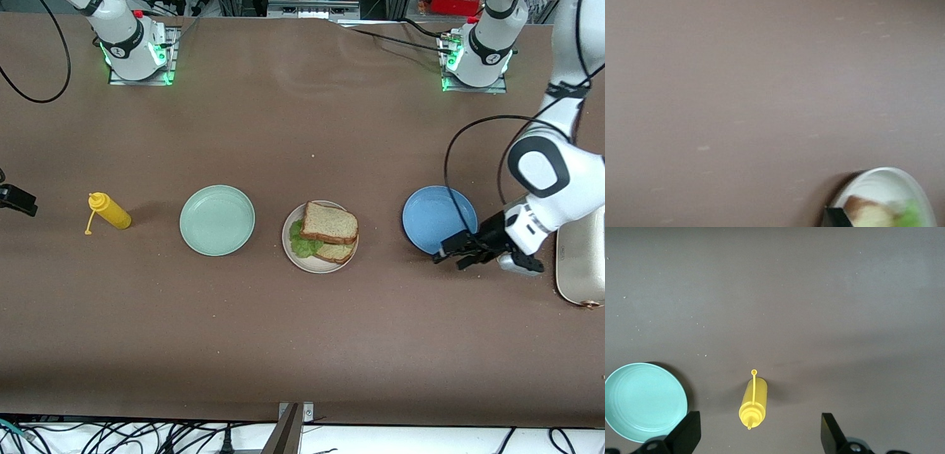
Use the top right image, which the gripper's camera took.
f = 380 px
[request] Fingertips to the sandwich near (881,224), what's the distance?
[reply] 296 mm from the fingertips.
